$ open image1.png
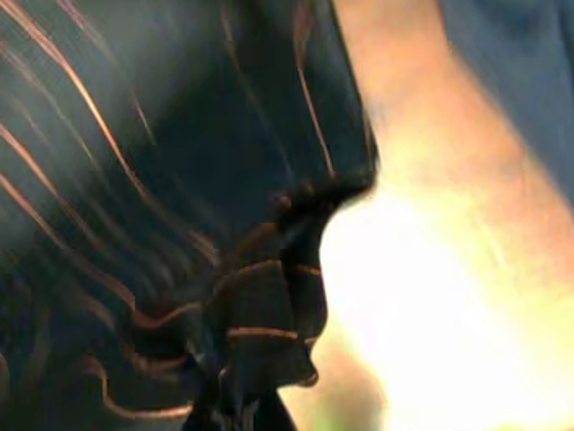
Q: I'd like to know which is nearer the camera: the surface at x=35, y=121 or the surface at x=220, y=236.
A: That would be the surface at x=35, y=121.
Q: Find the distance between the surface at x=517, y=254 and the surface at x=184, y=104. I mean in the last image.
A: I get 13.1 centimeters.
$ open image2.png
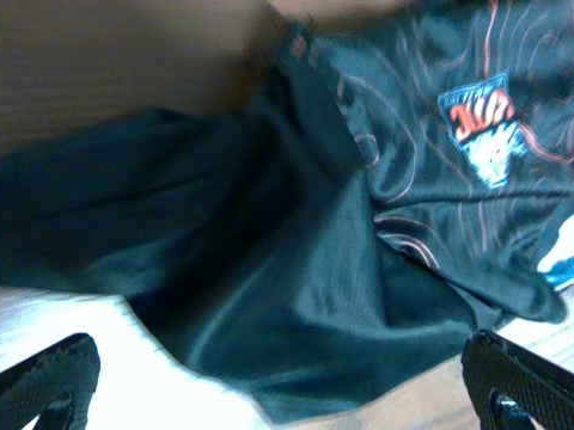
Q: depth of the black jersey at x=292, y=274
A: 15.8 centimeters from the camera.
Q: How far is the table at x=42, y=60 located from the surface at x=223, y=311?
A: Somewhere around 10.7 centimeters.
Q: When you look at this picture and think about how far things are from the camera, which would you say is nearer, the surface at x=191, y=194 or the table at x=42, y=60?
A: The table at x=42, y=60 is the nearer one.
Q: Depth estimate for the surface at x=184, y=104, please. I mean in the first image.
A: Roughly 15.8 centimeters.
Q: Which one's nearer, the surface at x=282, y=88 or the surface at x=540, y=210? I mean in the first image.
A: The surface at x=282, y=88 sits closer.
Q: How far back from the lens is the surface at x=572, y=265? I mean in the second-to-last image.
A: Roughly 20.5 centimeters.
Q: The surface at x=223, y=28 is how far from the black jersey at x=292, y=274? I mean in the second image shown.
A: Around 10.4 centimeters, point to point.
